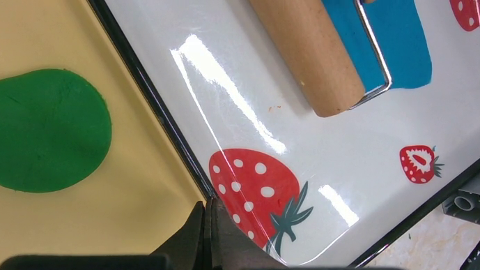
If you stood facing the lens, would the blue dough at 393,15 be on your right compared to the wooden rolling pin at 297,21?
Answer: No
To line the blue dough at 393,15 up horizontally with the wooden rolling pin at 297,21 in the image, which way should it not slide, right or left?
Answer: Right
